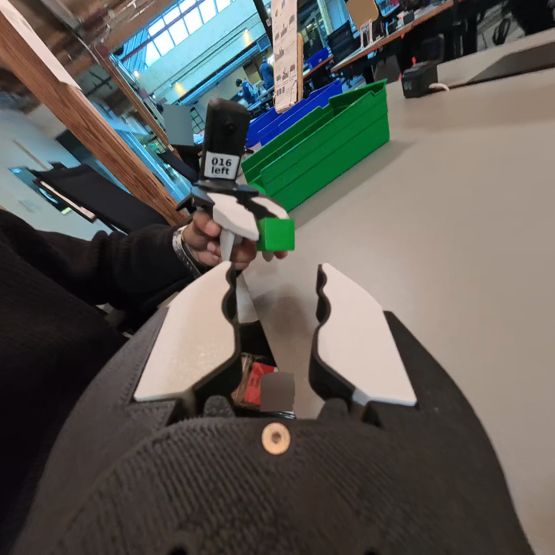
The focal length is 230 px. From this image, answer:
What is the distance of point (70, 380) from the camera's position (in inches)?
8.80

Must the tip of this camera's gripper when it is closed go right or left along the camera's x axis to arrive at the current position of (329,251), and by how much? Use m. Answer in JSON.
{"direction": "right", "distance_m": 0.075}

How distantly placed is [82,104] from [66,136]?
199.91 inches

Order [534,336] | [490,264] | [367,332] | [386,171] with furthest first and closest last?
[386,171], [490,264], [534,336], [367,332]

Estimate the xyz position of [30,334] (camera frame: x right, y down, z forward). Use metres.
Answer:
(-0.230, 0.053, 0.217)

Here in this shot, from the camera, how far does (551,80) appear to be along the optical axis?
340 millimetres

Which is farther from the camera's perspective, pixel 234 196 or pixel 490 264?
pixel 234 196

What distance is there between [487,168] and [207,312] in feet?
1.229

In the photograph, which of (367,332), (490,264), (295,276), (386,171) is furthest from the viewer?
(386,171)

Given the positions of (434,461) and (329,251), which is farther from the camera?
(329,251)

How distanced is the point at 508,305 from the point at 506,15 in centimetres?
240.4

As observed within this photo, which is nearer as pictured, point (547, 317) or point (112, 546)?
point (112, 546)

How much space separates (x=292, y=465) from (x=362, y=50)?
304.3 cm

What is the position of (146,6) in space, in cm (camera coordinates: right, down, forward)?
(-239.3, -495.2, 425.9)

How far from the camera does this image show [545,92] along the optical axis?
328mm

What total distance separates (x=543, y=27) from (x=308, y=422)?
2.761 meters

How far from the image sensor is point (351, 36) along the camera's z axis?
4026 millimetres

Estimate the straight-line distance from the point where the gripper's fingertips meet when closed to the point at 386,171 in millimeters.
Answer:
364

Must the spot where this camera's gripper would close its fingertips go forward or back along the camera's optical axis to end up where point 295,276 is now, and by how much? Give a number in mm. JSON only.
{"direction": "forward", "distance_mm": 184}

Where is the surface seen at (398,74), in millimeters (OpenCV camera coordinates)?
(1264, -2122, 2433)

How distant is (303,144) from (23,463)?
505mm

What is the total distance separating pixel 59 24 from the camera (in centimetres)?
386.3

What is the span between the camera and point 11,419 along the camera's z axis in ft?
0.532

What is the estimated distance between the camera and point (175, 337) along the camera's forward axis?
79 mm

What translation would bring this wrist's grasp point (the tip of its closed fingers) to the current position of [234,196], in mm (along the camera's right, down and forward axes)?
(-49, -85, 119)

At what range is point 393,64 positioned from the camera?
2307 millimetres

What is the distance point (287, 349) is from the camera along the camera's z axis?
250 millimetres
